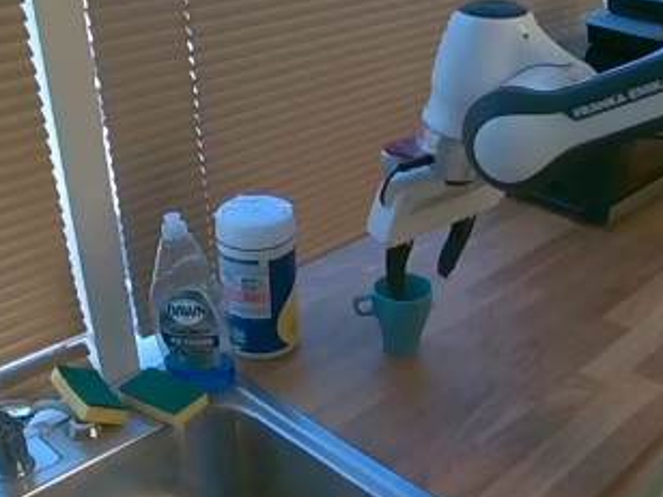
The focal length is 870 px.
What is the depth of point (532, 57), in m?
0.844
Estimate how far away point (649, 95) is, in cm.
71.4
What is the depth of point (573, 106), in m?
0.743
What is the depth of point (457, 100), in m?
0.878
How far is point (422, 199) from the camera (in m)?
0.946
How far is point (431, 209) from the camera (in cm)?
96.5
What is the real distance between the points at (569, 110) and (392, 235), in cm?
25.8
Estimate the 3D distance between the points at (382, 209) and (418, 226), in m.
0.057
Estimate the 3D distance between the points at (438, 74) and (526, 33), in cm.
9.6
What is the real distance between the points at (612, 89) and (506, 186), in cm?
12.7
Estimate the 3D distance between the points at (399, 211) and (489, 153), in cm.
16.0
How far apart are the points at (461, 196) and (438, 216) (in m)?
0.037
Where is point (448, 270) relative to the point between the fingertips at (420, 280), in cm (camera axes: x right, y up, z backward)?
3.6, 1.4, -1.3
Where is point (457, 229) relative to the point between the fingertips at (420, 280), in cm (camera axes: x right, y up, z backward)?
4.2, 6.2, 2.2
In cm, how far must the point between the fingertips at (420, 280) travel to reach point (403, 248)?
9.7
